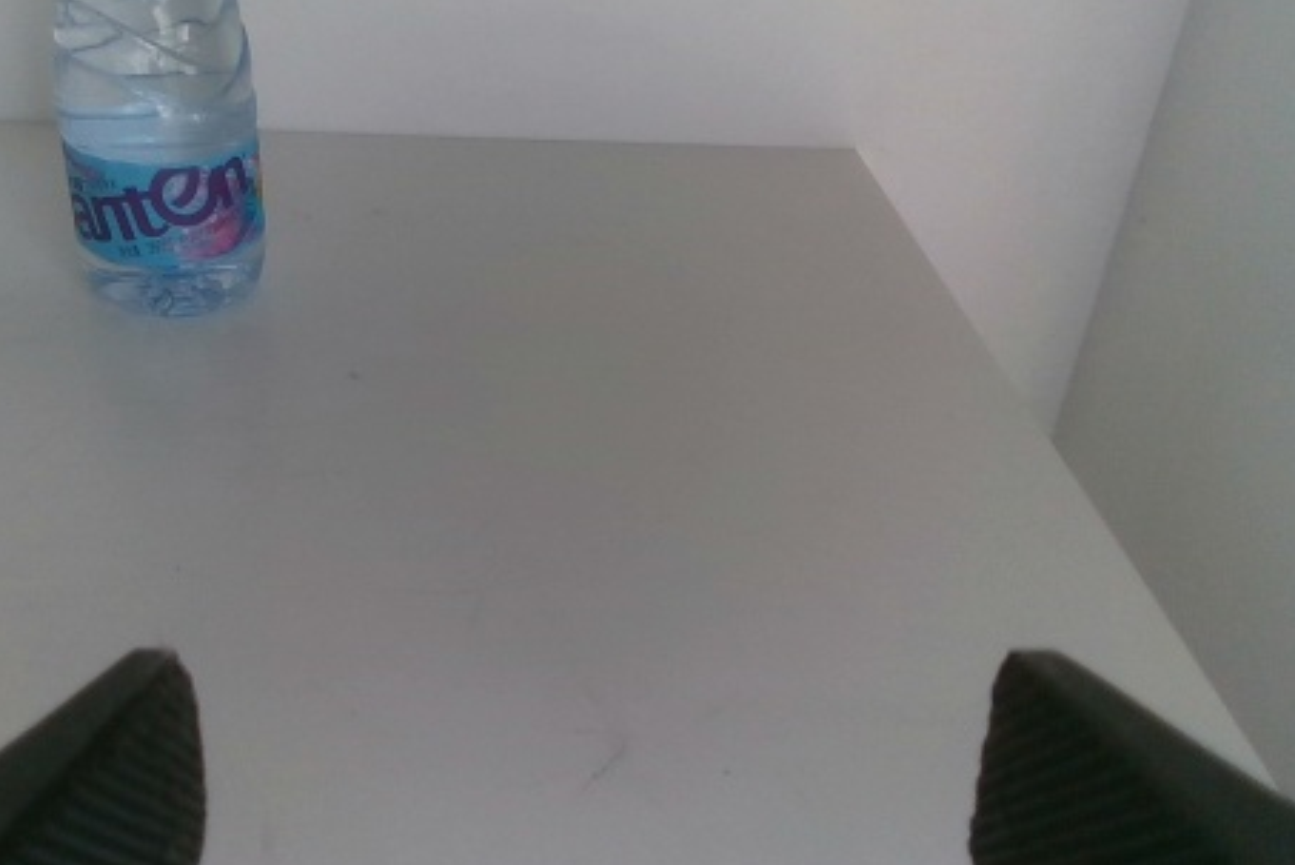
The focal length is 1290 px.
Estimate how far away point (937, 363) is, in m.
0.48
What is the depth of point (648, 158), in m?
0.65
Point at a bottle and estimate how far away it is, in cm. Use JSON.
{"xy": [152, 52], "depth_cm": 42.5}
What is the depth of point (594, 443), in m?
0.42
